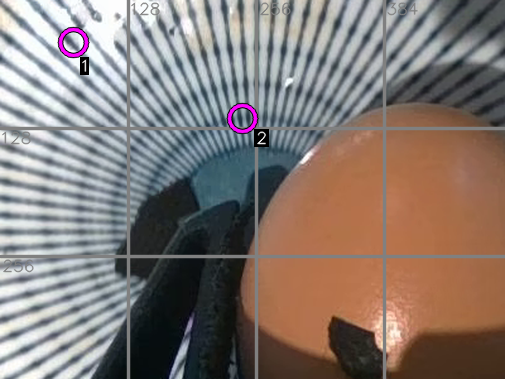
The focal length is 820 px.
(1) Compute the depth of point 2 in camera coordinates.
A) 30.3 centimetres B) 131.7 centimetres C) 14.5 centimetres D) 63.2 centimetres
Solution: C
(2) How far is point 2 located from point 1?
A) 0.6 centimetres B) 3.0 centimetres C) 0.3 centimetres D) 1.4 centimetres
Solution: B
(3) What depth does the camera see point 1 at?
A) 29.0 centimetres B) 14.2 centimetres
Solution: B
